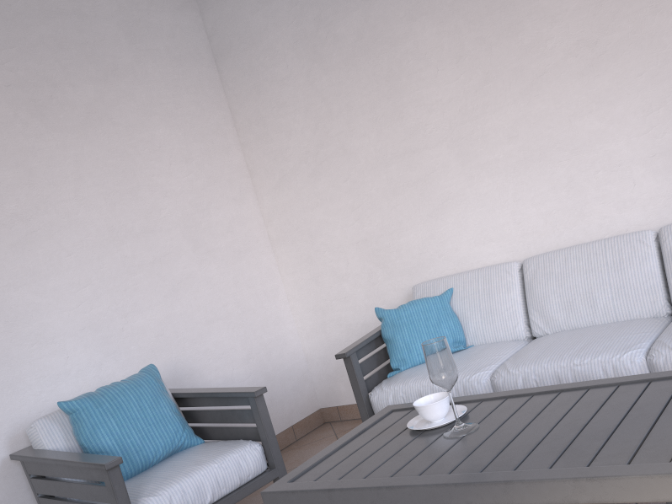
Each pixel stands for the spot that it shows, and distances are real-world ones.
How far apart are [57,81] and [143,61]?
0.61 m

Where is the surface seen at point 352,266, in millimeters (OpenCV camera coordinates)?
(100, 88, 4514)

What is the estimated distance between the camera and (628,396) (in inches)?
81.6

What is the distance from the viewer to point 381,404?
139 inches

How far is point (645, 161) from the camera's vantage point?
11.1ft

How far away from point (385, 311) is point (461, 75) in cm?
128

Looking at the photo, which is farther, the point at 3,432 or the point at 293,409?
the point at 293,409

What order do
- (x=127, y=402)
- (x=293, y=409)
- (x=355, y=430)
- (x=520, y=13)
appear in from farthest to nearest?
(x=293, y=409) → (x=520, y=13) → (x=127, y=402) → (x=355, y=430)

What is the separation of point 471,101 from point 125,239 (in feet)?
6.47

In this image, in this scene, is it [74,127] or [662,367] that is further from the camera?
[74,127]

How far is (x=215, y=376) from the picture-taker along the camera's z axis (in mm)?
4308

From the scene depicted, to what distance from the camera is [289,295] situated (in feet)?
16.0

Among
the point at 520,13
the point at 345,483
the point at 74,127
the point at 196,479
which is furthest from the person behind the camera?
the point at 74,127

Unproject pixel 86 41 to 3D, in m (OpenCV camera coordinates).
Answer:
(-1.37, -1.15, 4.13)

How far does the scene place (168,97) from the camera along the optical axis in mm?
4489

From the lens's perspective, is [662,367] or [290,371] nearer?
[662,367]

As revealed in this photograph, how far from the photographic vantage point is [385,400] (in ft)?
11.5

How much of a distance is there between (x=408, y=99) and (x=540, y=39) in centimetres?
80

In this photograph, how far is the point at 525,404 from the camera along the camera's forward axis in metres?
2.30

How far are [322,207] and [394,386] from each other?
56.3 inches

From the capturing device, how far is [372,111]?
421cm

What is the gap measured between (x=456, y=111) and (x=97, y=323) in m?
2.13

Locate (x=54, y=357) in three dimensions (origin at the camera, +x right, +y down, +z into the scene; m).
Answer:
(-1.33, 0.50, 3.62)
